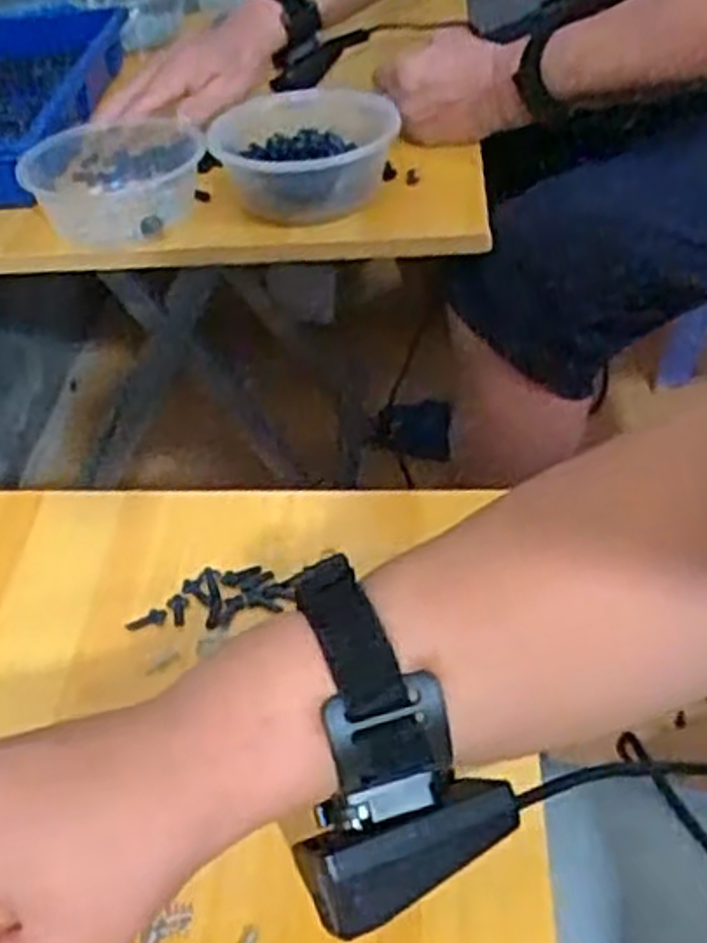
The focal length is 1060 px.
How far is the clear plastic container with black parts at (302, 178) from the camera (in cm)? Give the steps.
Opposite edges: (205, 139), (397, 139)
Real size ≈ 14.3 cm
Size in pixels = 397 - 205 = 192 px
Distance from the camera = focal length · real size / size in pixels = 1060 · 14.3 / 192 = 78.9 cm
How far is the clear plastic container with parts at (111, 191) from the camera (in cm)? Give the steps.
Opposite edges: (16, 170), (203, 156)
Real size ≈ 14.4 cm
Size in pixels = √((203 - 16)² + (170 - 156)²) = 188 px
Distance from the camera = focal length · real size / size in pixels = 1060 · 14.4 / 188 = 81.2 cm
